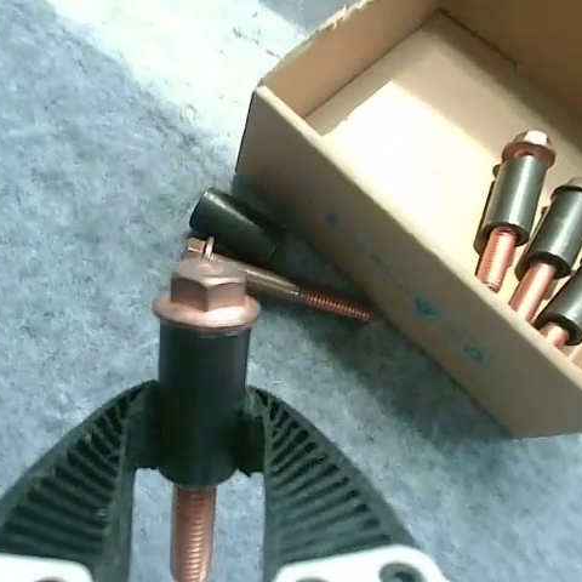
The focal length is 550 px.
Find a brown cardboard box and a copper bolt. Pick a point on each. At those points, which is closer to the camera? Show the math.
Brown cardboard box: pixel (378, 130), depth ~ 24.3 cm
Copper bolt: pixel (264, 281), depth ~ 20.4 cm
Depths: 20.4 < 24.3
Answer: copper bolt
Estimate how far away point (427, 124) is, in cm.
24.8
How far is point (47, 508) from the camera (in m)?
0.084
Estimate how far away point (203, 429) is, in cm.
10.6
